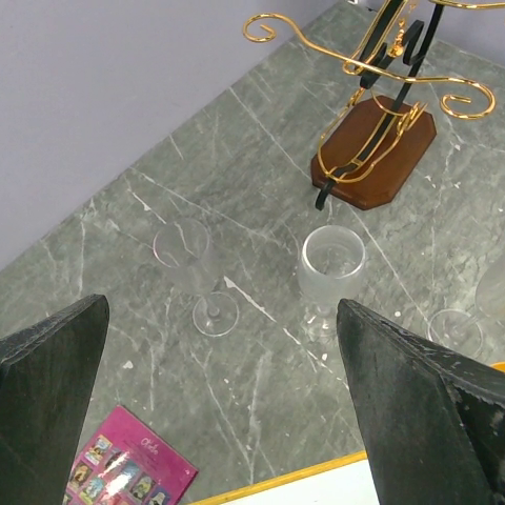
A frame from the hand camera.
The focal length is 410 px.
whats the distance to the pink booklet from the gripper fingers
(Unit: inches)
17.1 inches

